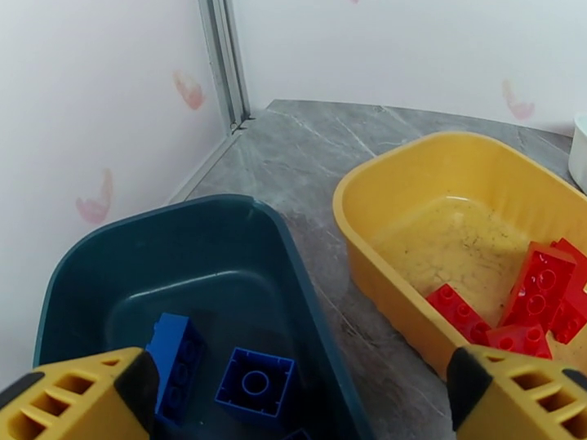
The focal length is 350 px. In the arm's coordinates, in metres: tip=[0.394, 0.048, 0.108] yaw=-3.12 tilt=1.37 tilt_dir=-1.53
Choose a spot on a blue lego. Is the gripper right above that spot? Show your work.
Blue lego: at (175, 348)
Where the gripper would land: (322, 433)
Error right in the picture ≈ -0.080 m
Error up in the picture ≈ 0.041 m
Picture right, in the arm's axes = (cos(yaw), sin(yaw)) = (cos(-3.12), sin(-3.12)) = (-1.000, -0.022)
Picture up, in the arm's axes = (-sin(yaw), cos(yaw)) = (0.022, -1.000)
Move = error right × picture right + error up × picture up = -0.080 × (-1.000, -0.022) + 0.041 × (0.022, -1.000) = (0.081, -0.039) m
New position = tip + move = (0.394, 0.048) + (0.081, -0.039) = (0.475, 0.009) m
Length of the move = √(0.081² + (-0.039)²) = 0.090 m
Lined up (within 0.02 m)? 0.090 ≥ 0.02, so no
